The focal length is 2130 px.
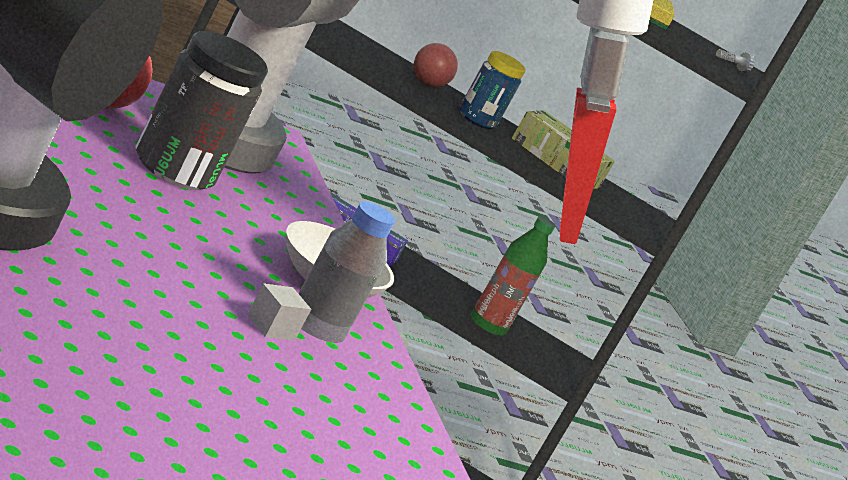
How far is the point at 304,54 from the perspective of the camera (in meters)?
4.645

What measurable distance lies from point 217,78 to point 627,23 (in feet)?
1.075

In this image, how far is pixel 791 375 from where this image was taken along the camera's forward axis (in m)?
4.566

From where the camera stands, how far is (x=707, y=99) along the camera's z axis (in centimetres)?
521.2

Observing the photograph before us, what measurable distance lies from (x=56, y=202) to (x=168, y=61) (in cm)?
214.6

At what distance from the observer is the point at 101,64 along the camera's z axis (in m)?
1.456

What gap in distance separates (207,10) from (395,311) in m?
0.876

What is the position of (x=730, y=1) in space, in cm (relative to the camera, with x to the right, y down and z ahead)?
(73.1, -56.9, 507.2)

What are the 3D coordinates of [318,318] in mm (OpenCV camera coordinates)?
(-79, 59, 1600)

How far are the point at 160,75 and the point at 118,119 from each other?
1.862 metres

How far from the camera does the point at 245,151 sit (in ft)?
5.936

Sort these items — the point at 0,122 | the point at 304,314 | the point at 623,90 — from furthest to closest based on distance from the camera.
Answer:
the point at 623,90 > the point at 304,314 > the point at 0,122

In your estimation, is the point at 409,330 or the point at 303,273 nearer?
the point at 303,273

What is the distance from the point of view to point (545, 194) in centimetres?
483.8

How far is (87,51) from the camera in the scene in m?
1.430

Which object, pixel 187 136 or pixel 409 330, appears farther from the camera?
pixel 409 330

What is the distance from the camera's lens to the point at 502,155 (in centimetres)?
309.3

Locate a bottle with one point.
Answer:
[346, 272]
